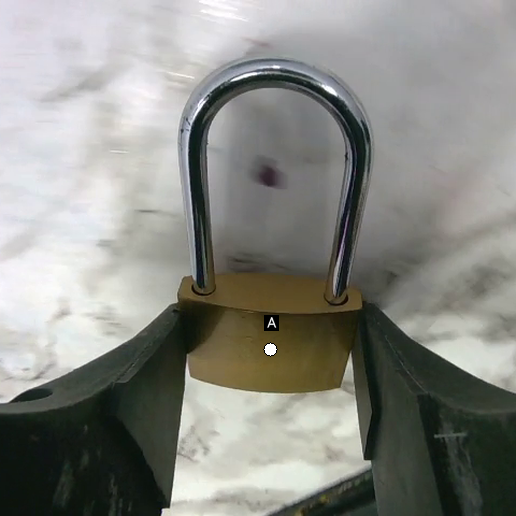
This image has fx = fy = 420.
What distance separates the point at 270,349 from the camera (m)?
0.134 metres
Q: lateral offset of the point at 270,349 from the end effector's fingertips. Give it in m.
left 0.003 metres
